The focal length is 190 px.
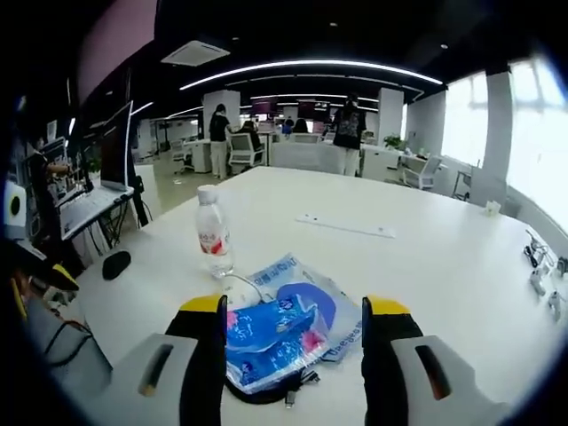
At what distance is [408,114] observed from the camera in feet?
14.833

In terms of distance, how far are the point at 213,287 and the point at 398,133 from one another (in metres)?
5.850

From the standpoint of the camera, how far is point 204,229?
0.281m

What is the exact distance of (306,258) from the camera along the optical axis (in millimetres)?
399

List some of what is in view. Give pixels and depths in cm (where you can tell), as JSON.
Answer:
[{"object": "black mouse", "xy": [114, 264]}, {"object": "clear water bottle", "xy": [213, 232]}, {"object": "thin white strip", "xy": [346, 227], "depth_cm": 52.0}]

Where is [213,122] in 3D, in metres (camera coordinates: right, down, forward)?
(-1.511, -1.803, 3.023)

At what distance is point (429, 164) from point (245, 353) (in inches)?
117.91

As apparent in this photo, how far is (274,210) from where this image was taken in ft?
1.976

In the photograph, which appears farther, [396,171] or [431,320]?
[396,171]

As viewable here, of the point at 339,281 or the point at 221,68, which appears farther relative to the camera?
the point at 221,68

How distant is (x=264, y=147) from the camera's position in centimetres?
335.0

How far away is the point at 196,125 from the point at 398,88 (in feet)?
20.327

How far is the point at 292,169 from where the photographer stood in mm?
1110

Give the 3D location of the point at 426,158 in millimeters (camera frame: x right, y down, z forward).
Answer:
(2283, -987, 2481)

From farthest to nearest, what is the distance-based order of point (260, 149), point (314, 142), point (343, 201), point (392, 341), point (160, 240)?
point (260, 149)
point (314, 142)
point (343, 201)
point (160, 240)
point (392, 341)

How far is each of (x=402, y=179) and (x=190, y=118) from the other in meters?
5.801

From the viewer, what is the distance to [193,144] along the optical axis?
3.686 m

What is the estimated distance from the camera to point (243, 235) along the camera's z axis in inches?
18.49
